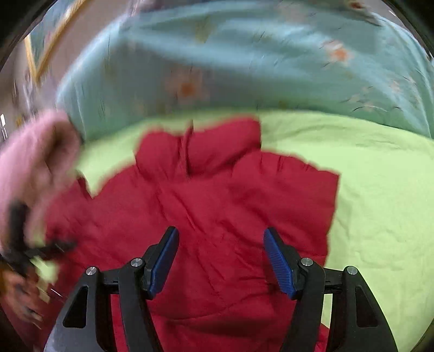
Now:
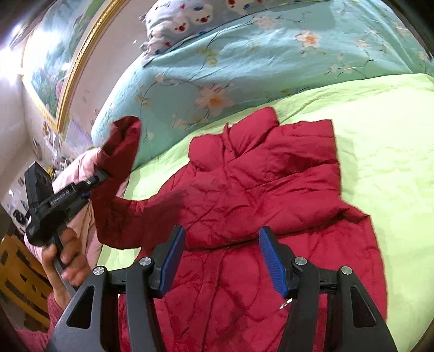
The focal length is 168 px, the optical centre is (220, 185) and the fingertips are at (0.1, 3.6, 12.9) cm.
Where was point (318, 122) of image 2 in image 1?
[320, 173]
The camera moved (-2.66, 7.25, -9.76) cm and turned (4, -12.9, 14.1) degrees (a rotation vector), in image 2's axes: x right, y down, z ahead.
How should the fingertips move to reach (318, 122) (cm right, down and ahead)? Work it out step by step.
Same point in image 1: (320, 173)
Lens distortion: too large to triangulate
Depth ~ 24.1 cm
Right of the camera ~ 17.1 cm
Down from the camera ~ -10.9 cm
Offset = (right, down, depth) - fingertips = (17.1, -10.9, 24.1) - (0.1, 3.6, 12.9) = (17.0, -14.5, 11.2) cm
Is that point where the fingertips would close? no
